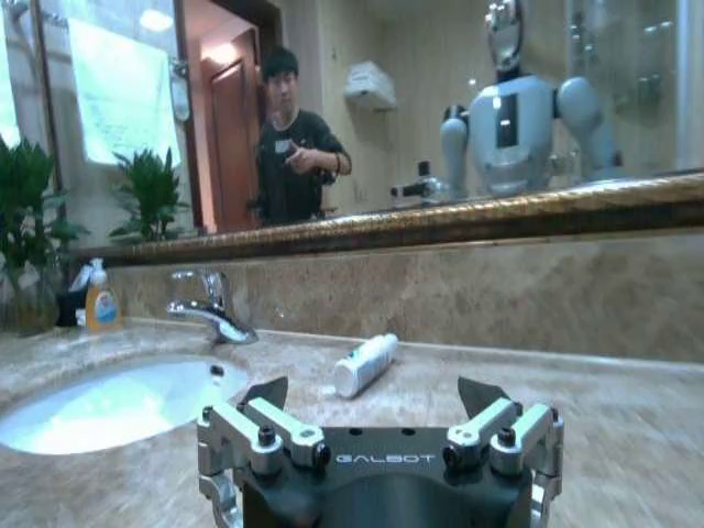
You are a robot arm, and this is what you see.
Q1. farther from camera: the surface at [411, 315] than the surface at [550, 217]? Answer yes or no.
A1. Yes

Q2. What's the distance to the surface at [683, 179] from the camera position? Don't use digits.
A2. Seventeen inches

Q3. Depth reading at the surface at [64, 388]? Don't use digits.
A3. Twenty-seven inches

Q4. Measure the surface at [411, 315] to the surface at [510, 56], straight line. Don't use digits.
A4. Forty inches

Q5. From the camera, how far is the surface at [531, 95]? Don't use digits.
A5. Forty-nine inches

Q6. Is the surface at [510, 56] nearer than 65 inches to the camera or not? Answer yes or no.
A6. Yes

